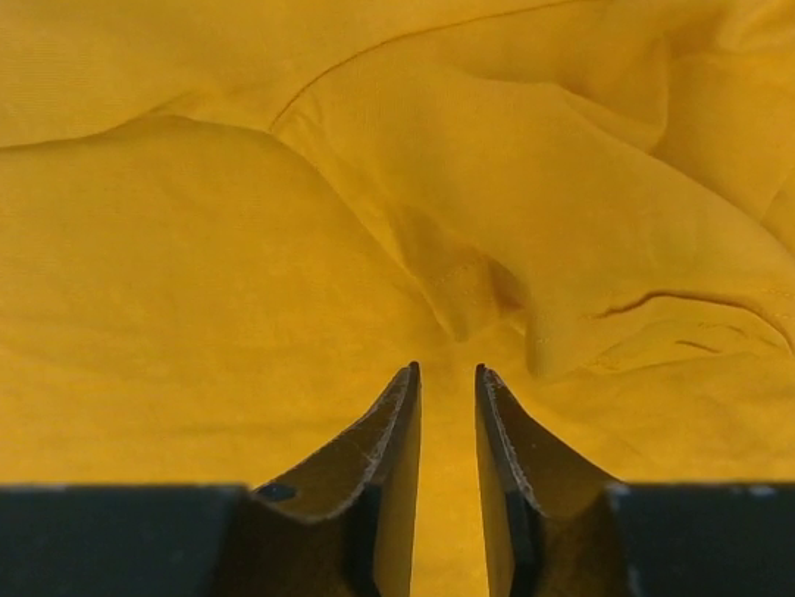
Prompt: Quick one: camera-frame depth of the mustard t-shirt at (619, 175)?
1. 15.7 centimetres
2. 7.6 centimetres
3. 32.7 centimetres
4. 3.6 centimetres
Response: 1

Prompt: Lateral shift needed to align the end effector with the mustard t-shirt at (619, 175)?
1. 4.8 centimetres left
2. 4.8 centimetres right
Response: 2

